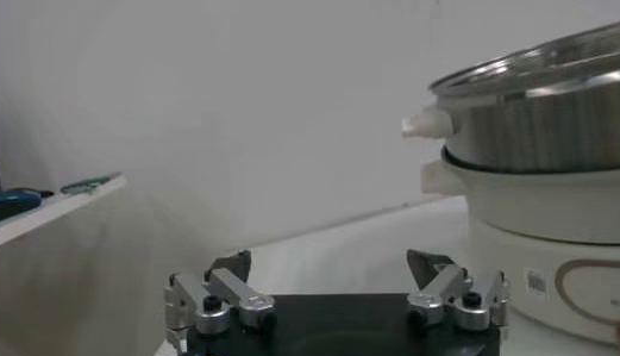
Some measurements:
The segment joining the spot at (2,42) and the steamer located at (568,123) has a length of ninety-three centimetres.
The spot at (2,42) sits seventy-four centimetres from the camera.
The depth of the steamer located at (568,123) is twenty-six centimetres.
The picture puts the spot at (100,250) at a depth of eighty-three centimetres.
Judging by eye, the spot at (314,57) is sixty-eight centimetres from the camera.
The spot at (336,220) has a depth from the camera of seventy-five centimetres.
